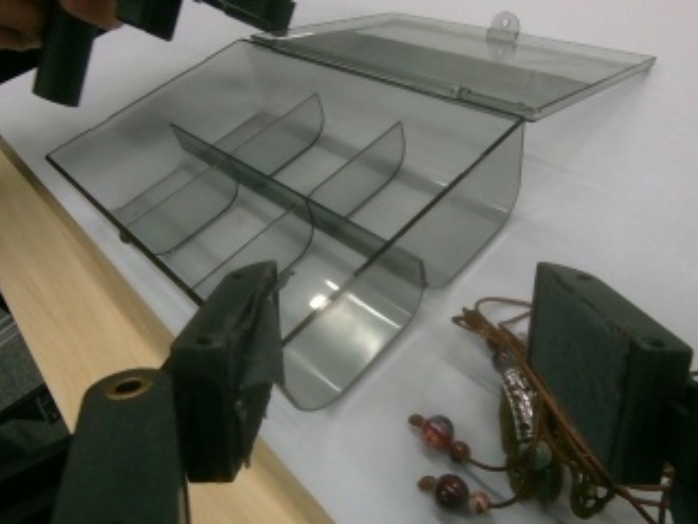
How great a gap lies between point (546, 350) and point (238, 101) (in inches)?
9.65

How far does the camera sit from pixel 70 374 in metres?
0.223

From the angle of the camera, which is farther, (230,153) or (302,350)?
(230,153)

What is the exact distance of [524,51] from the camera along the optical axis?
0.891 feet

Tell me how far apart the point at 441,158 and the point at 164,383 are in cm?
17.2

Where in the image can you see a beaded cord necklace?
[511, 435]

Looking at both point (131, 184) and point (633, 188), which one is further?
point (131, 184)

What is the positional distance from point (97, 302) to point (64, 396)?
5.3 cm

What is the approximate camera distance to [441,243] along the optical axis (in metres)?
0.161

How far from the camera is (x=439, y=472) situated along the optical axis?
13.6cm

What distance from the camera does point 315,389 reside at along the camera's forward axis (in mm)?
147

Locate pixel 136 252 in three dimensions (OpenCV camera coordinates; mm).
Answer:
(-105, -5, 237)

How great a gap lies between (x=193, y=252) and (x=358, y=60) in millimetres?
118

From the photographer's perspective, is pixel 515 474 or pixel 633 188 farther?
pixel 633 188

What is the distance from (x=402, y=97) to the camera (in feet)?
0.663

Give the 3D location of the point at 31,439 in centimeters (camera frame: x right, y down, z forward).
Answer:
(-21.4, 12.0, 32.4)

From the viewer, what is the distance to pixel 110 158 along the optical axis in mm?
246

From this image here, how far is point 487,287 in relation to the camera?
17.4 centimetres
